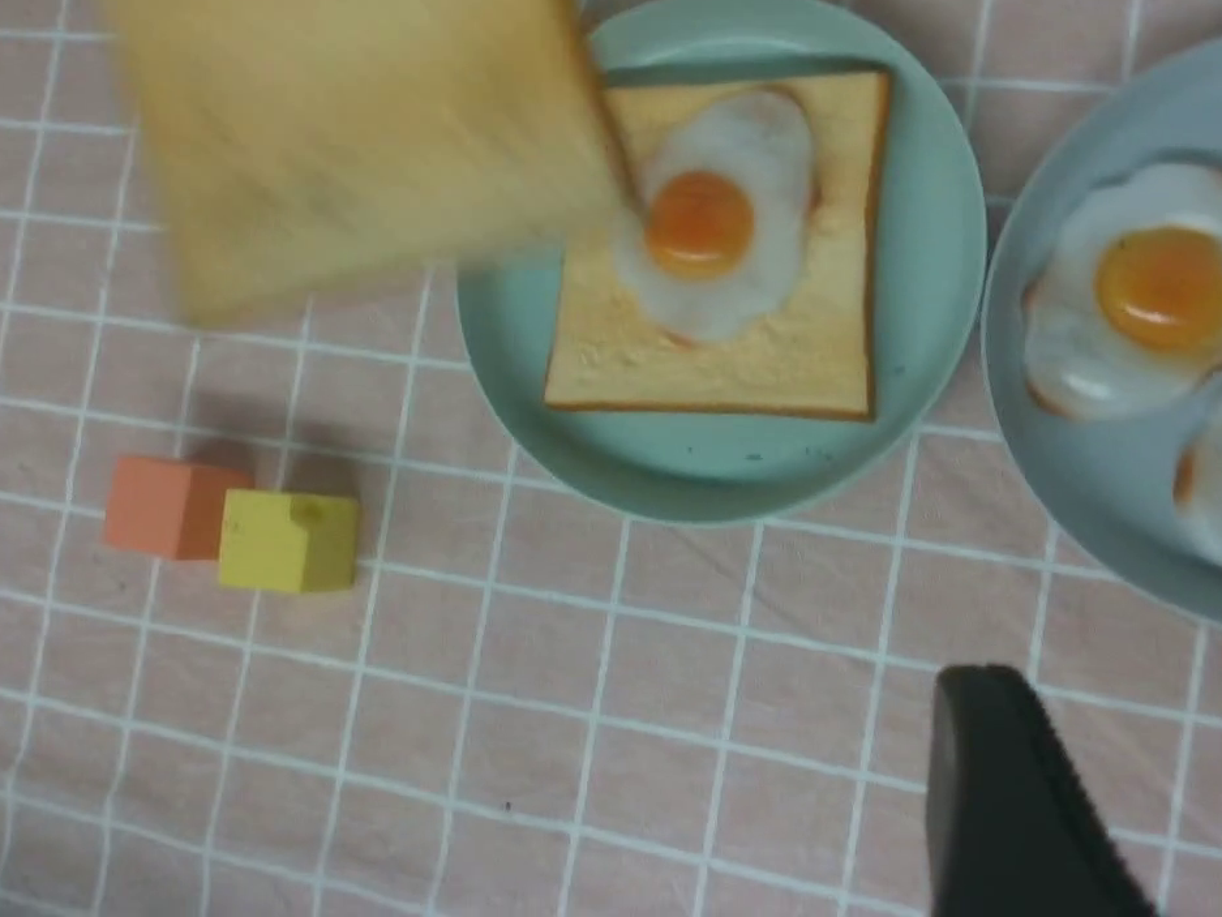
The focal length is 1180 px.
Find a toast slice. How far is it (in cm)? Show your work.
Pixel: (380, 129)
Opposite edges: (144, 155), (584, 46)
Size in the image = √((584 - 144)² + (155 - 46)²) = 453 px
Real size ≈ 11.5 cm
Distance from the camera = focal length · real size / size in the image = 1180 · 11.5 / 453 = 30.0 cm
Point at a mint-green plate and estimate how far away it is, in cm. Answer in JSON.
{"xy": [681, 468], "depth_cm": 41.9}
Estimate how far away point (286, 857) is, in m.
0.452
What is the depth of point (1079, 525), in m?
0.367
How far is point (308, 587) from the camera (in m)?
0.425
